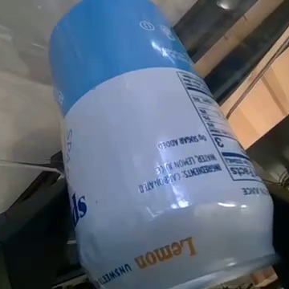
- The white-blue lemon can @ (158, 161) — depth? No need to be exact.
- About 3 inches.
- What left-right and up-down translation of the end effector aligns it with the white-blue lemon can @ (158, 161), leaving depth alone? No need to be exact.
- Left: 0 inches, up: 1 inch.
